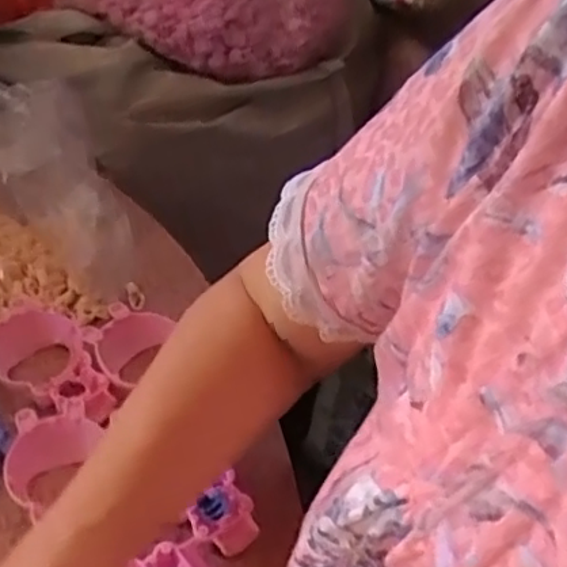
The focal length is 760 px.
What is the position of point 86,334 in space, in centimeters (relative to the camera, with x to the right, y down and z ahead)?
(-13.0, 3.4, 49.5)

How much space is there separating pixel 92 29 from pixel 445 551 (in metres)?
0.67

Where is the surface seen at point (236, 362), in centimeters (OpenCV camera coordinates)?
(-2.4, 4.0, 38.1)

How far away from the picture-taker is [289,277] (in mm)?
366

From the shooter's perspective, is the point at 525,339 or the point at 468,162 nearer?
the point at 525,339

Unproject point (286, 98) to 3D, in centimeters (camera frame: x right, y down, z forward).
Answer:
(0.3, -19.0, 77.6)

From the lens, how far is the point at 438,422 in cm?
25.2

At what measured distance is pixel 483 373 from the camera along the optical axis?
237mm

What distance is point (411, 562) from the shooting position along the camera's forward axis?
0.26 m

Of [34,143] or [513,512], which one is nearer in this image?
[513,512]

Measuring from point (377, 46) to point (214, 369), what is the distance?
63.5 centimetres

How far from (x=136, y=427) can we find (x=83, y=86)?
0.41 m

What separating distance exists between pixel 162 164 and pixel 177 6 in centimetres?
15.7

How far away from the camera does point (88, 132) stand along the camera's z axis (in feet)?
2.18

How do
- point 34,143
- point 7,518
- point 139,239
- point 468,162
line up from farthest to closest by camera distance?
1. point 139,239
2. point 34,143
3. point 7,518
4. point 468,162

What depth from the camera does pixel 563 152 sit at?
0.753 ft

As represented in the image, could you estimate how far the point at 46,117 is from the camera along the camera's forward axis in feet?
2.00

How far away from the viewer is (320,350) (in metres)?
0.43

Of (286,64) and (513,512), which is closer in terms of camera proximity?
(513,512)

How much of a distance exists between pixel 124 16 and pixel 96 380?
1.412ft

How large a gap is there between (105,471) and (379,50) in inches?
27.77

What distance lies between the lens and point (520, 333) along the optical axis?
0.23 metres

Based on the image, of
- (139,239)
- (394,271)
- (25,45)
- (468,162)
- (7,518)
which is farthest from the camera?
(25,45)
